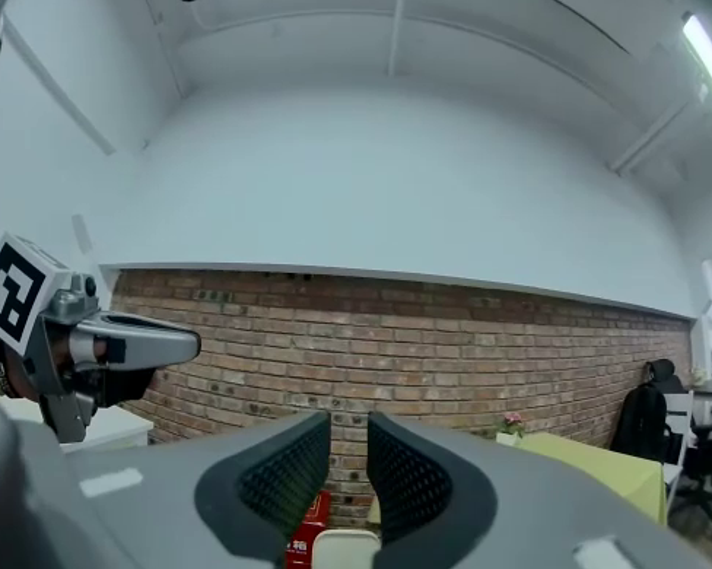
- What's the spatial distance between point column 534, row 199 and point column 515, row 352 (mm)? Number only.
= 829
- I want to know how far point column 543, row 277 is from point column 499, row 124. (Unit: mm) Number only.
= 1128
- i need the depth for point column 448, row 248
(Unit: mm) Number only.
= 861
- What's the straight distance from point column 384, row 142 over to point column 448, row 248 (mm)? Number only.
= 663
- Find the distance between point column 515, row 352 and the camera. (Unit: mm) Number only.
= 866
